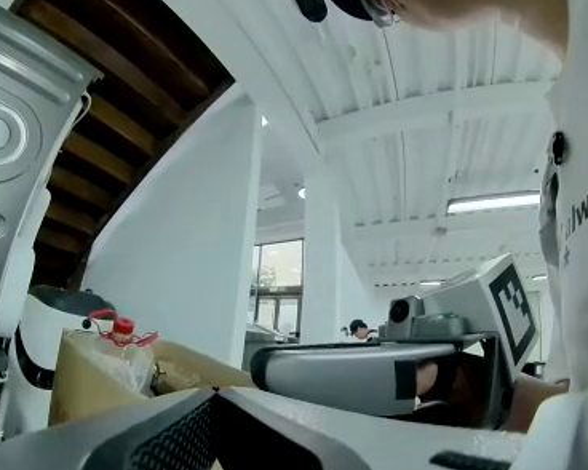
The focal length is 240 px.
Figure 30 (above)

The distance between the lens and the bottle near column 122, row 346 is sixty-six centimetres.
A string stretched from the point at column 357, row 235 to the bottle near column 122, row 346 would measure four hundred ninety-five centimetres.
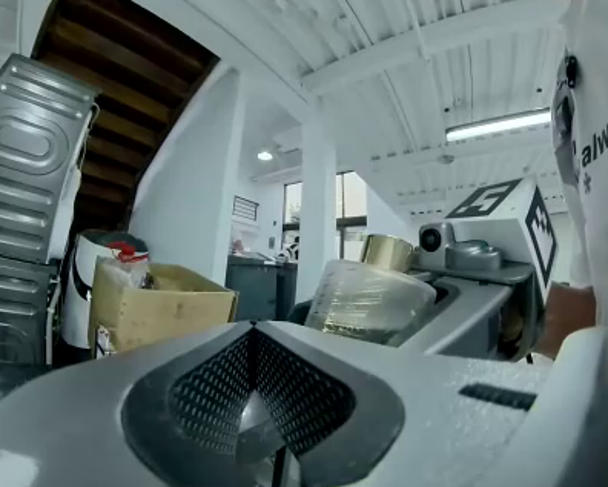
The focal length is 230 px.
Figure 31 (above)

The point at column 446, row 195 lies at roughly six hundred seventy-nine centimetres from the camera.
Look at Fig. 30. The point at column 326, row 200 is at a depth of two hundred eighty-one centimetres.
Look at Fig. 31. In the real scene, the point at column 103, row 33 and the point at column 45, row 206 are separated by one hundred eighty-six centimetres, point to point.
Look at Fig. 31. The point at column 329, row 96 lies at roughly two hundred eighty-five centimetres from the camera.
